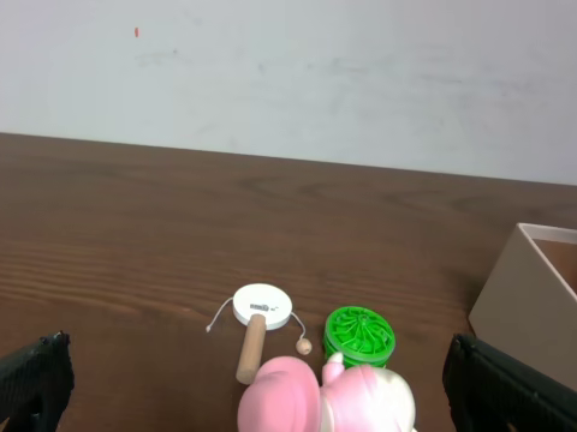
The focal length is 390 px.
(1) From the green round ridged toy at (358, 331), is the gripper toward the left or right edge of the image?
Solution: Left.
(2) If you had to move the pink toy at (361, 402) by hand to line it up with the gripper, which sideways direction in the image would you move it?
Solution: Left.
(3) Does 5 cm of forward motion undershoot the pink toy at (361, 402), in terms of where the gripper's fingertips end up?
Solution: Yes.
(4) Relative to where the green round ridged toy at (358, 331) is in the frame, is the pink toy at (361, 402) up or down?
Solution: Down.
